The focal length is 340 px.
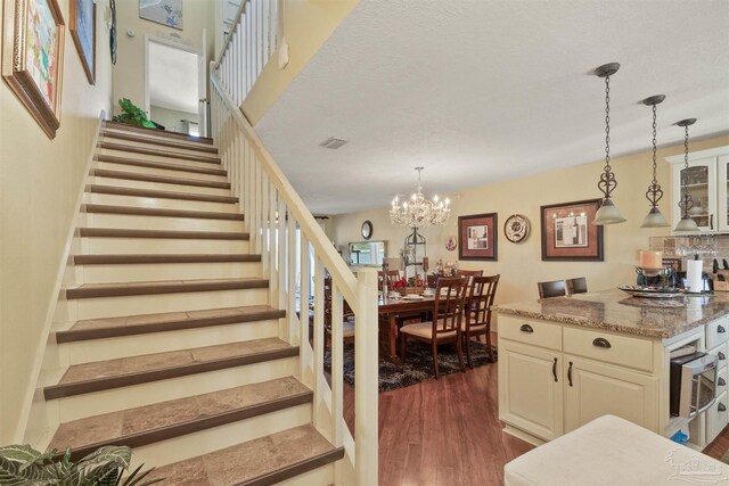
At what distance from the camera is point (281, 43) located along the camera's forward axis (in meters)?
2.13

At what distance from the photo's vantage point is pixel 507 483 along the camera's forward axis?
108 centimetres

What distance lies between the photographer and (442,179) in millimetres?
4609

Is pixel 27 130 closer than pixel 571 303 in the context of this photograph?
Yes

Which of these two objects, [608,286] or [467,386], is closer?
[467,386]

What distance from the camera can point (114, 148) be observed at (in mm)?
3094

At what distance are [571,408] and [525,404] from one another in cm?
29

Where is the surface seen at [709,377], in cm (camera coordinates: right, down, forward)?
(181, 71, 181)

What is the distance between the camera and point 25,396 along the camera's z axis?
1108 mm

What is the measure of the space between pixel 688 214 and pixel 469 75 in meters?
2.56

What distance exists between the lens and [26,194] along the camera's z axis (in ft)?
3.70

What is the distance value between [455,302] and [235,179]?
2.40 metres

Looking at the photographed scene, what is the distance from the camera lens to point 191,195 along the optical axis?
283 cm

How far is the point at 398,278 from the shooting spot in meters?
4.82

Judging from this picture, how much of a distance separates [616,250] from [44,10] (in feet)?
15.2

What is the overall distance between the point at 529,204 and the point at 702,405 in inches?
121

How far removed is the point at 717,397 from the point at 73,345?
11.4 feet

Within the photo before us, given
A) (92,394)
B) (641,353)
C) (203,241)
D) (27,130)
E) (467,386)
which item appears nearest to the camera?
(27,130)

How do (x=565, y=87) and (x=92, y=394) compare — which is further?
(x=565, y=87)

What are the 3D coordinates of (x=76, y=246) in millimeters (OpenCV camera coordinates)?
(-1622, 19, 1941)

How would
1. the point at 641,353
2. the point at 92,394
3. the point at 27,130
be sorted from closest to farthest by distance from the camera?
the point at 27,130, the point at 92,394, the point at 641,353

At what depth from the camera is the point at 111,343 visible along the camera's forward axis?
64.7 inches

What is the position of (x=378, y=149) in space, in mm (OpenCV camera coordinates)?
(136, -893, 3293)
